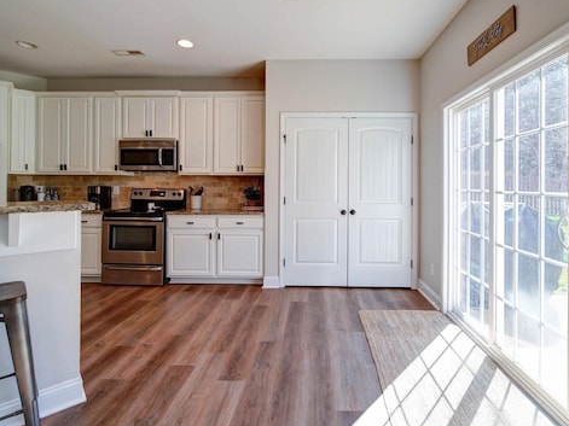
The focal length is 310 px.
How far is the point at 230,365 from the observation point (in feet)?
7.14

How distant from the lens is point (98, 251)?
13.1 ft

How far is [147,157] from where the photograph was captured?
4041mm

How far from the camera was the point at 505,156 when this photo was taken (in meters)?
1.92

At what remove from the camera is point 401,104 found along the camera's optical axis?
3.35 m

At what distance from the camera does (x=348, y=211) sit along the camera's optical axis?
11.6ft

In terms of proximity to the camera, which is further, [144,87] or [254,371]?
[144,87]

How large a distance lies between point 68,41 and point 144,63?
2.46 feet

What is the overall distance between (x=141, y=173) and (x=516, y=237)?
4.28 m

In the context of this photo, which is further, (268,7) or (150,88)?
(150,88)

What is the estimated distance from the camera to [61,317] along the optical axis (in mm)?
1774

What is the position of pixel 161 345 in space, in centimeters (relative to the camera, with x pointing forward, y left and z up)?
(247, 89, -96)

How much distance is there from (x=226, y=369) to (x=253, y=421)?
1.65 feet

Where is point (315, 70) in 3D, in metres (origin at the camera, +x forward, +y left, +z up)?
(3.42, -0.37, 1.65)

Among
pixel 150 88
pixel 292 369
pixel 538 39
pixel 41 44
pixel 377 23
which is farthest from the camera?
pixel 150 88

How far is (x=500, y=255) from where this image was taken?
2.01 m

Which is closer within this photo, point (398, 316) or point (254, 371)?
point (254, 371)

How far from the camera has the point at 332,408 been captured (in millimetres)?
1728

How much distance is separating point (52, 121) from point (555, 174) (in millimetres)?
5230

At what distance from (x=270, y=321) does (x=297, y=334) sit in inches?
13.8

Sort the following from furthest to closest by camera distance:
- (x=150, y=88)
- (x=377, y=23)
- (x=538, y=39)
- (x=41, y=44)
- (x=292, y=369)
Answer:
(x=150, y=88), (x=41, y=44), (x=377, y=23), (x=292, y=369), (x=538, y=39)

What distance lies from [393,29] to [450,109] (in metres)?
0.90

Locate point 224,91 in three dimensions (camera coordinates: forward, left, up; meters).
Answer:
(4.11, 0.79, 1.65)
